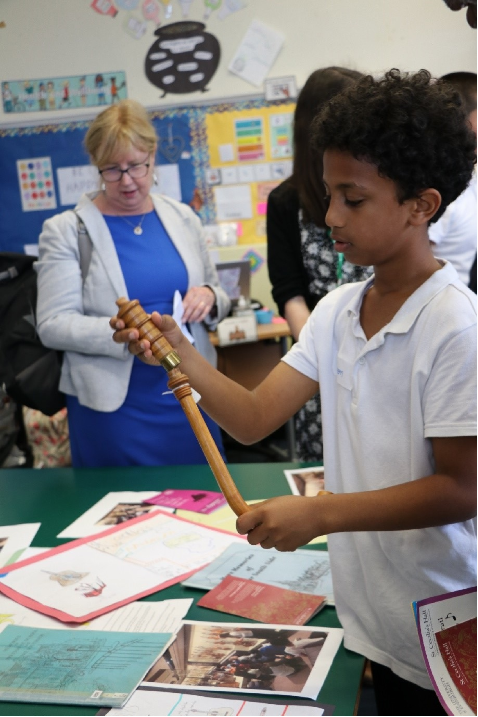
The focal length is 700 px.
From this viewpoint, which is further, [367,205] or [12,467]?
[12,467]

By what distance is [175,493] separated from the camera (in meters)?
1.42

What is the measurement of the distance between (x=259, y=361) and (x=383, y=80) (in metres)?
2.39

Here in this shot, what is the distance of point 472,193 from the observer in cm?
178

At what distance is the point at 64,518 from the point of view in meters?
1.34

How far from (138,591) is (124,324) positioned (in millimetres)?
414

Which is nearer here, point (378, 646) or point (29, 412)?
point (378, 646)

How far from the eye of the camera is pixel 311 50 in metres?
3.44

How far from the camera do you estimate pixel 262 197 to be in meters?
3.64

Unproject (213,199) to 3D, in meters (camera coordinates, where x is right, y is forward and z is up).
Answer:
(-0.13, 3.66, 0.83)

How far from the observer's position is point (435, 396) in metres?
0.79

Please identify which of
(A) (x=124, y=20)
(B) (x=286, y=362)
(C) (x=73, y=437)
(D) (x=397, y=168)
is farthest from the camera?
(A) (x=124, y=20)

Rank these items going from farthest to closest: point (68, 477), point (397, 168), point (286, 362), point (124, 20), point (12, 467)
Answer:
point (124, 20)
point (12, 467)
point (68, 477)
point (286, 362)
point (397, 168)

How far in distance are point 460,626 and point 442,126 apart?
54 cm

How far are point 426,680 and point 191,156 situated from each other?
3.16 m

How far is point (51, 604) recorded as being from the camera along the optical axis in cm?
102

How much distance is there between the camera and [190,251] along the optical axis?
5.96 feet

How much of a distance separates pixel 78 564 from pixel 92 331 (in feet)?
2.15

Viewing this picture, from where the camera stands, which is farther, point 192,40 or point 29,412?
point 192,40

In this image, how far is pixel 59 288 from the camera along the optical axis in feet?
5.59

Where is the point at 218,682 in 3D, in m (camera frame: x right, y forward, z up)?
(-0.02, 0.82, -0.38)

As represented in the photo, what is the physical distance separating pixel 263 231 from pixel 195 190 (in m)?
0.42

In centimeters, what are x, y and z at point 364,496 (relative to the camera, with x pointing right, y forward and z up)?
(14, 81, -16)
